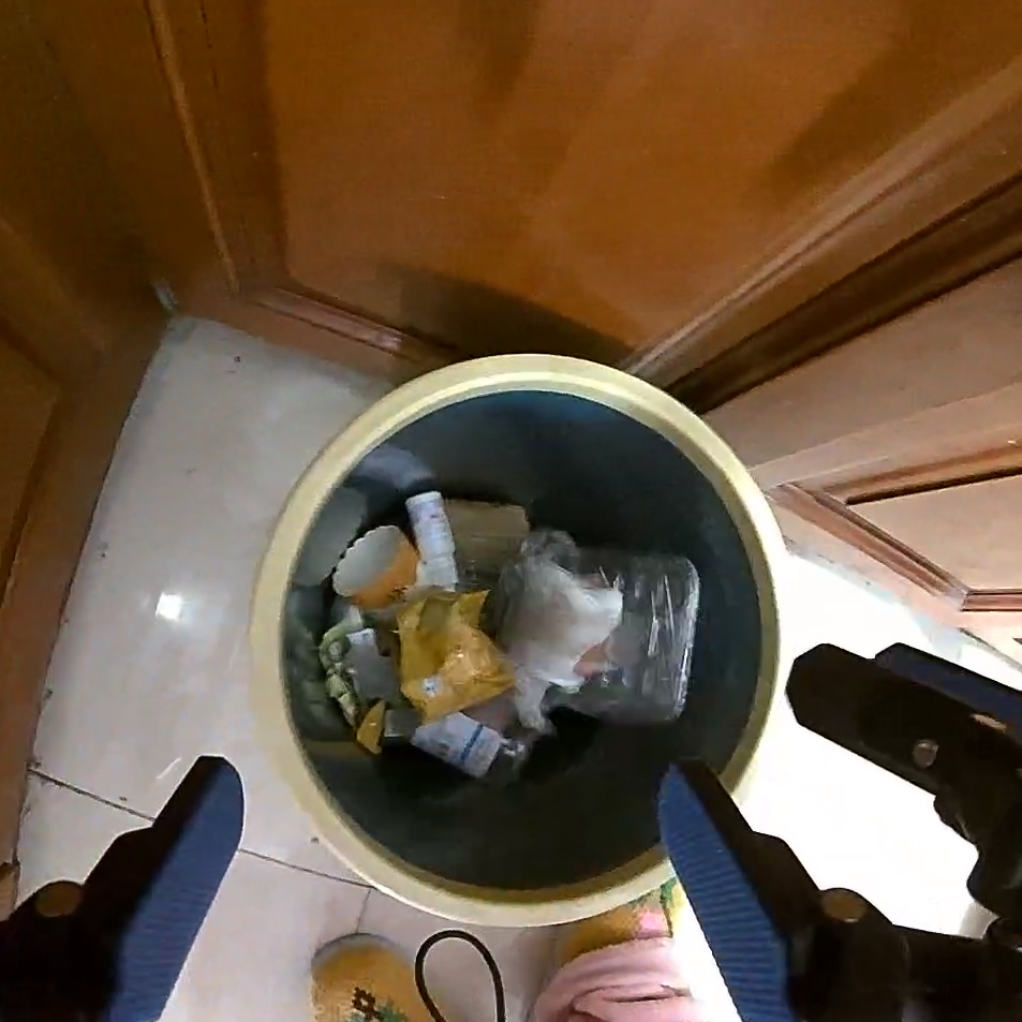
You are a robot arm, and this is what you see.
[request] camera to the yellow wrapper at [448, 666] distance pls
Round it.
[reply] About 13 in.
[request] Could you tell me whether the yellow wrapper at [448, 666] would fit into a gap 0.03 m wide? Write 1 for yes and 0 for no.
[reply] 0
